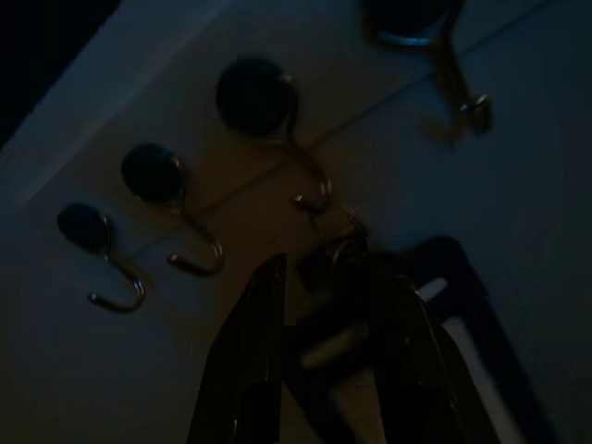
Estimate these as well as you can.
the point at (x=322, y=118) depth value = 9.6 cm
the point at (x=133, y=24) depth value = 9.3 cm
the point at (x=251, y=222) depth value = 11.9 cm
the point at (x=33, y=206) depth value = 13.4 cm
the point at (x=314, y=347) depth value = 11.5 cm
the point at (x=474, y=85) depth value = 8.7 cm
